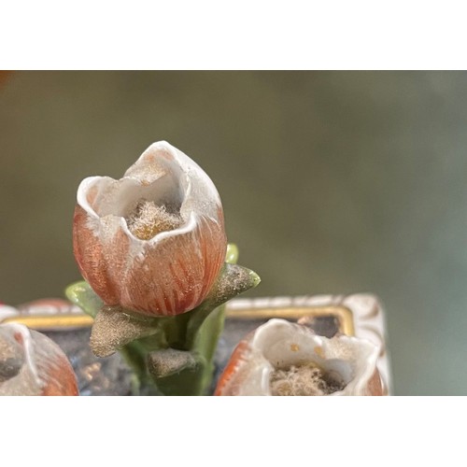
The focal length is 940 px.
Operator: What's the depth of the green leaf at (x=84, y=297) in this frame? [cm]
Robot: 13.7 centimetres from the camera.
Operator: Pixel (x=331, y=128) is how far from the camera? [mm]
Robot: I'd say 173 millimetres.
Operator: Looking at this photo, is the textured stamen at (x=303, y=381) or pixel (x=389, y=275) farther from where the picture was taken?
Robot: The farther one is pixel (x=389, y=275).
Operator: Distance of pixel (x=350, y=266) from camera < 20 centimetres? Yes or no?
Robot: Yes
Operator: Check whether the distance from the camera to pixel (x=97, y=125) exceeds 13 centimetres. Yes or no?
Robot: Yes
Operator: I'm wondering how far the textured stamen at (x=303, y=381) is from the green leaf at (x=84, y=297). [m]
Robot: They're about 0.034 metres apart.
